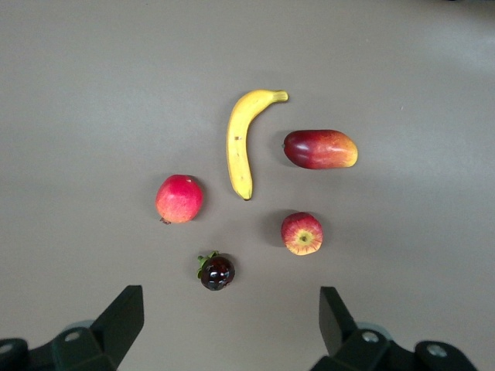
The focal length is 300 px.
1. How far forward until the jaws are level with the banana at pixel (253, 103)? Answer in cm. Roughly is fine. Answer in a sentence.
The remaining forward travel before the fingers are even with the banana at pixel (253, 103) is 34 cm.
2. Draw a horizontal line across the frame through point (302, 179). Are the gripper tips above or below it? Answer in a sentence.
In the frame, the gripper tips are below point (302, 179).
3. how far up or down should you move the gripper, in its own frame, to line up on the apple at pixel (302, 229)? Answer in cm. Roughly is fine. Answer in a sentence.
The up/down offset of the apple at pixel (302, 229) from the tool axis, in the end effector's frame, is 3 cm down.
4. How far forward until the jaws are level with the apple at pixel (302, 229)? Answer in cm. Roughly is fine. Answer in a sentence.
The remaining forward travel before the fingers are even with the apple at pixel (302, 229) is 32 cm.
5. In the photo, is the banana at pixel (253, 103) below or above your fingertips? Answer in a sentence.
In the photo, the banana at pixel (253, 103) is above the fingertips.
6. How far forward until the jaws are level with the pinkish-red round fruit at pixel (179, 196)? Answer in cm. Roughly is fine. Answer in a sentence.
The remaining forward travel before the fingers are even with the pinkish-red round fruit at pixel (179, 196) is 31 cm.
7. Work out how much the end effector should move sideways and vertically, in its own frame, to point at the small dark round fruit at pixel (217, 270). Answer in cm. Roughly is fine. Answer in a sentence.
The sideways and vertical offset from the gripper's axis to the small dark round fruit at pixel (217, 270) is 5 cm to the left and 11 cm down.
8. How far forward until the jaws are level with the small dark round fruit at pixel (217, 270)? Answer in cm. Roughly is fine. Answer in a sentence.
The remaining forward travel before the fingers are even with the small dark round fruit at pixel (217, 270) is 34 cm.
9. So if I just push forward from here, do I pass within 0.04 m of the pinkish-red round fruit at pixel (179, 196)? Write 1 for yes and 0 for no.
0
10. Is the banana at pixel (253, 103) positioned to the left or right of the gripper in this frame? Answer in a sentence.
To bring the tool in line with the banana at pixel (253, 103), nudge it right.
